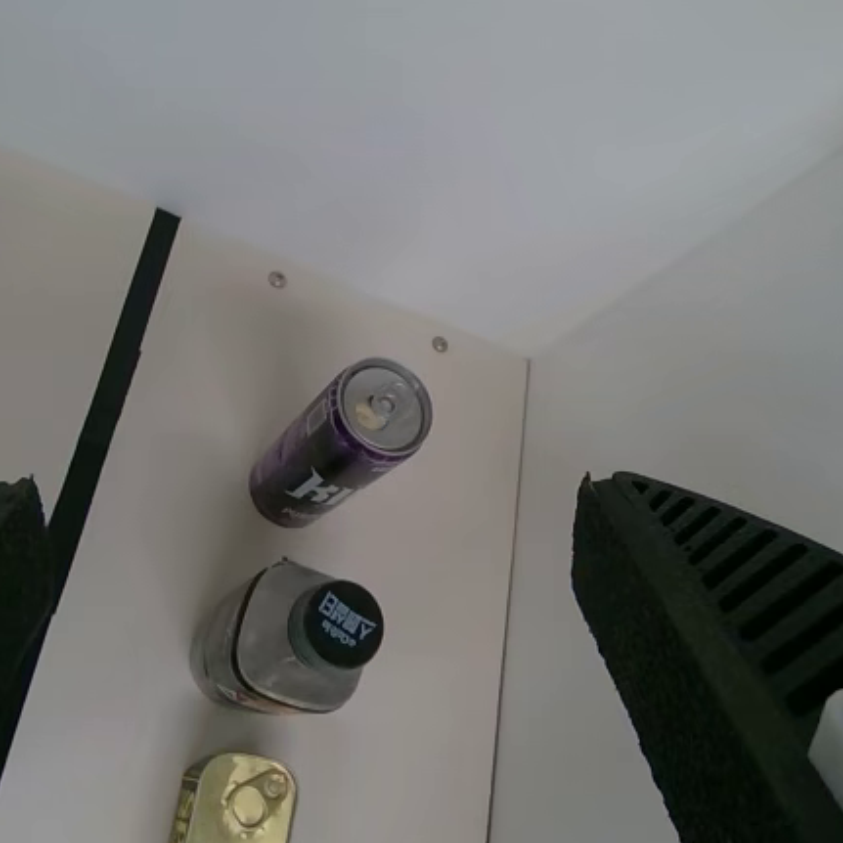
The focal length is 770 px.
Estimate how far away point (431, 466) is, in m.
0.58
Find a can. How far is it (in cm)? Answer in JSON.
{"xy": [337, 443], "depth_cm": 39.3}
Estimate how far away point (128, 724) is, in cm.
43.4
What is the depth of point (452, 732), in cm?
51.6
